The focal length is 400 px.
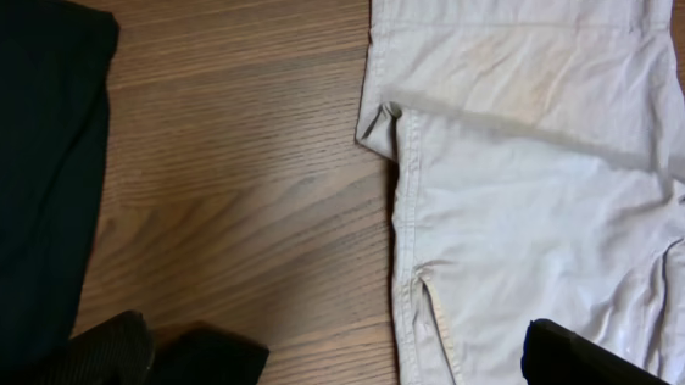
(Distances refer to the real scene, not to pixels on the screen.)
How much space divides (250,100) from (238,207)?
82 millimetres

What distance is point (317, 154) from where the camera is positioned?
30.7cm

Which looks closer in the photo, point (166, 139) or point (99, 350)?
point (99, 350)

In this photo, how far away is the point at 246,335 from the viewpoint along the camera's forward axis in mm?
300

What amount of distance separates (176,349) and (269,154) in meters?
0.159

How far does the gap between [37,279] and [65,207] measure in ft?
0.172

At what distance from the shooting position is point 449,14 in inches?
12.65

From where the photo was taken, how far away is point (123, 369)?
0.274ft

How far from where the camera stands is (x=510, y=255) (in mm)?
333

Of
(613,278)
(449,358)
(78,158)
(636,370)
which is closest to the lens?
(636,370)

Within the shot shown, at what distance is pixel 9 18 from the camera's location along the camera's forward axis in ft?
0.833

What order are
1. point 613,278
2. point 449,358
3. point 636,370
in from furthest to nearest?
point 613,278
point 449,358
point 636,370

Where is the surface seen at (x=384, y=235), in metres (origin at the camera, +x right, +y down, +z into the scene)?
(0.033, 0.035, 0.317)

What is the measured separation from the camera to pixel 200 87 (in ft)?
0.960

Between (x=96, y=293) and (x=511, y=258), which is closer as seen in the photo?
(x=96, y=293)

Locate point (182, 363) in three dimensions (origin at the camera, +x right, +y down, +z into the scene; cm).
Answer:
(-11.5, 12.3, 28.1)

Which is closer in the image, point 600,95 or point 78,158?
point 78,158

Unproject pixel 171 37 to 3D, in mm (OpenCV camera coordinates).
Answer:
(-126, -115, 289)

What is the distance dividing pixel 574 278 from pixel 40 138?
0.429 meters

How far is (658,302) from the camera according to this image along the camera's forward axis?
1.176ft

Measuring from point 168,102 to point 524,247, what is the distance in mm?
308

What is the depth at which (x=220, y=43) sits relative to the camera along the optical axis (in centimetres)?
29.4

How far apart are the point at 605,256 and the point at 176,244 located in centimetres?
36.0
